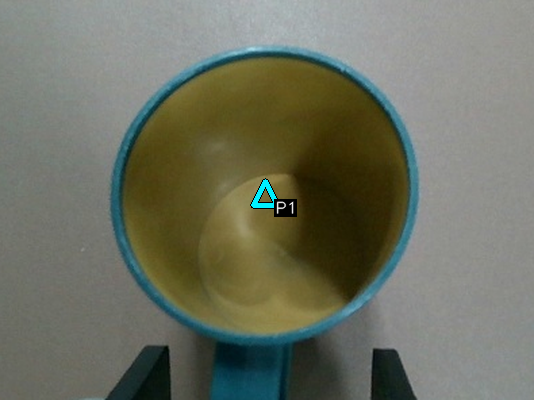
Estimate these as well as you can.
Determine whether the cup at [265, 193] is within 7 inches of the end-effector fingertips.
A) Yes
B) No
A
